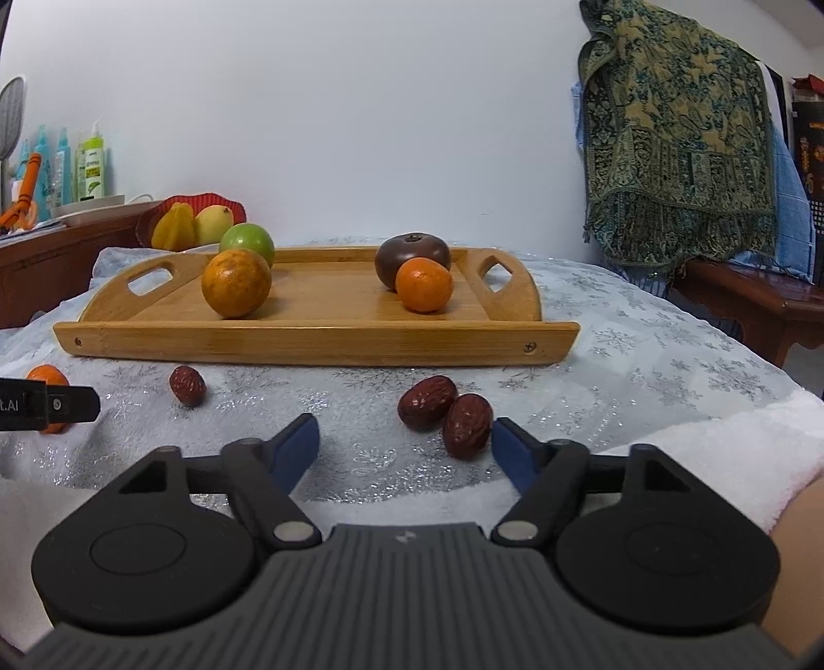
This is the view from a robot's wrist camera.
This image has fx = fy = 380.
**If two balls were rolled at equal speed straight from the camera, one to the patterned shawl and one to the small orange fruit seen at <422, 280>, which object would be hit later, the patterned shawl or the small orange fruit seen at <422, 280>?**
The patterned shawl.

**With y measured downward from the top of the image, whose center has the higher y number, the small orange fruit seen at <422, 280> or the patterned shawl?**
The small orange fruit.

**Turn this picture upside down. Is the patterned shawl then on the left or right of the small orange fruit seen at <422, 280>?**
Left.

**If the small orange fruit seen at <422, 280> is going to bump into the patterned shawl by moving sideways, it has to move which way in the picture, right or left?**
Right.

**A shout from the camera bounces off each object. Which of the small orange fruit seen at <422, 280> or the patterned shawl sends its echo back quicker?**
The small orange fruit.

